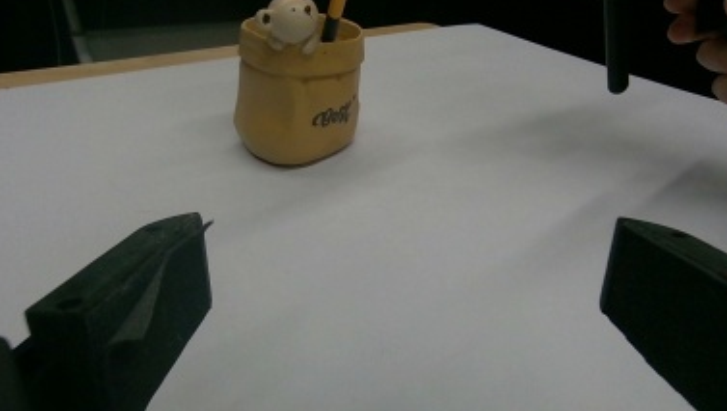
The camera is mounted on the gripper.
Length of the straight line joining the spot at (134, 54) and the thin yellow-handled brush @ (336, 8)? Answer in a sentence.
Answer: A string stretched from the spot at (134, 54) to the thin yellow-handled brush @ (336, 8) would measure 156.9 centimeters.
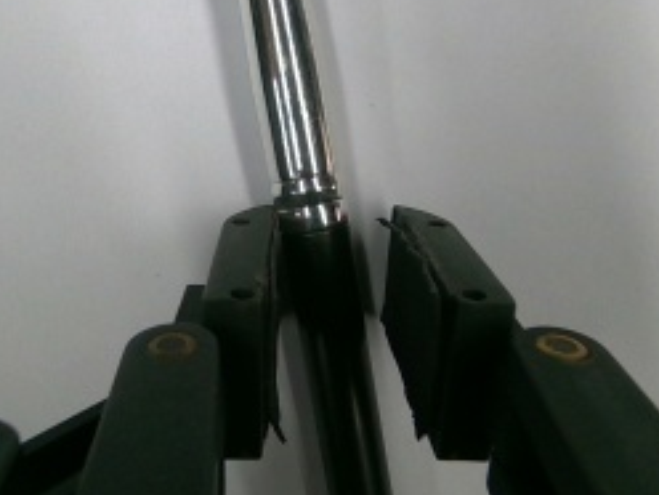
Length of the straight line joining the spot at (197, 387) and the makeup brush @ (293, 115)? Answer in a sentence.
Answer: A string stretched from the spot at (197, 387) to the makeup brush @ (293, 115) would measure 5.0 centimeters.
